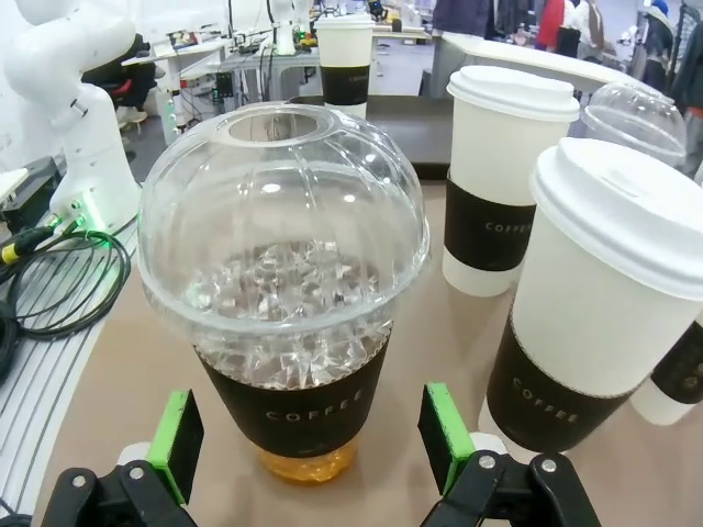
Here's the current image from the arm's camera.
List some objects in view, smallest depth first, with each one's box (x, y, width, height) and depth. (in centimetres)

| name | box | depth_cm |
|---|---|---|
| clear plastic dome-lid cup | [138, 105, 291, 376] | 8.8 |
| white paper coffee cup | [486, 138, 217, 314] | 9.9 |
| white paper coffee cup | [631, 313, 72, 113] | 18.2 |
| white paper coffee cup | [443, 66, 136, 230] | 20.7 |
| clear plastic dome-lid cup | [582, 83, 103, 84] | 21.4 |
| white paper coffee cup | [315, 13, 60, 104] | 49.3 |
| dark gray tray | [290, 96, 163, 84] | 59.3 |

